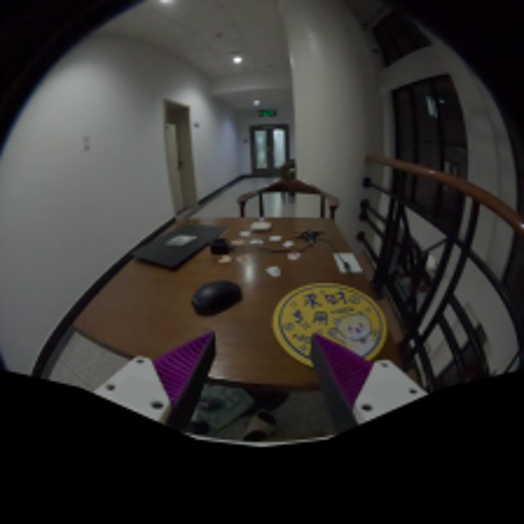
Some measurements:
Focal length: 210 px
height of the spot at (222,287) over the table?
3 cm
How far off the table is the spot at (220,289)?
3 cm
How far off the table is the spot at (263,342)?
0 cm
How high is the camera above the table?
28 cm
